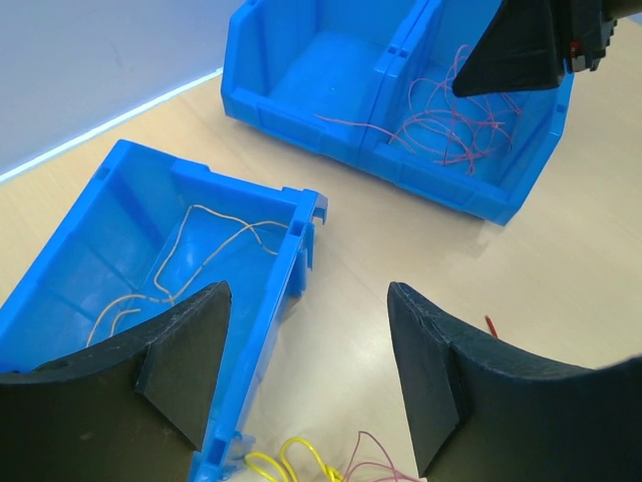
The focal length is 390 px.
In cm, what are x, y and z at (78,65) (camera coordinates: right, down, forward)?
(-23.7, -17.5, 37.6)

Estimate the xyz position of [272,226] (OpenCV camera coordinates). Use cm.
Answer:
(-4.8, -1.9, 36.5)

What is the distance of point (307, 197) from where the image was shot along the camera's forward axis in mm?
268

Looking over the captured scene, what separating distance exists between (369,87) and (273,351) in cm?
24.0

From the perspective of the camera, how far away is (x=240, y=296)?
13.66 inches

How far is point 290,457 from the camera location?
293mm

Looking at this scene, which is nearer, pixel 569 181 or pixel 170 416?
pixel 170 416

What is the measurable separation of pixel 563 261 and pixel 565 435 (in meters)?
0.39

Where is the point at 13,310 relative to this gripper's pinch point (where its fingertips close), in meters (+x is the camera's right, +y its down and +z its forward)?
(-0.172, 0.020, 0.073)

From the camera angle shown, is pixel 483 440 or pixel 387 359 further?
pixel 387 359

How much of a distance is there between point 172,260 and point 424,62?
1.161 ft

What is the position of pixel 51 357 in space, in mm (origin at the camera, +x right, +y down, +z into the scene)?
(-180, 74, 257)

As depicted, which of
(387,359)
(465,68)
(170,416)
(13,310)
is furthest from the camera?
(387,359)

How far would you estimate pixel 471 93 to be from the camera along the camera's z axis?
11.34 inches

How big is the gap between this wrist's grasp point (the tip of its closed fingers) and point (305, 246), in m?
0.13

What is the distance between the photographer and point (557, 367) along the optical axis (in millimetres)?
69

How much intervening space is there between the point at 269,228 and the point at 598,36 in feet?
0.90

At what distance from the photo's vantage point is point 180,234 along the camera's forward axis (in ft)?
1.19

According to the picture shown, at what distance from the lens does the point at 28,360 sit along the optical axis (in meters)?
0.24

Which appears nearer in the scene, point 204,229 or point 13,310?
point 13,310

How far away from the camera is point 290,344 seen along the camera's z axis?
33.2 centimetres

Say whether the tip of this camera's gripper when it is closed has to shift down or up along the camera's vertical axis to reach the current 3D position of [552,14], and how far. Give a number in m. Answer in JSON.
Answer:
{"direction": "up", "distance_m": 0.150}

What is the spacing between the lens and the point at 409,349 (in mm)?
116

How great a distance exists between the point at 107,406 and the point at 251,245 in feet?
1.00

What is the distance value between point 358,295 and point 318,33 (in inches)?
14.08

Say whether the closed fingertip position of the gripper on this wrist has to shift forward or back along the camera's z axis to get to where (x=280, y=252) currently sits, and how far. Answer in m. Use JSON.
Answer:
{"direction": "forward", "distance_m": 0.098}

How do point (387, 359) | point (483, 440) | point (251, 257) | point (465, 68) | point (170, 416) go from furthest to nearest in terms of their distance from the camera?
1. point (251, 257)
2. point (387, 359)
3. point (465, 68)
4. point (170, 416)
5. point (483, 440)
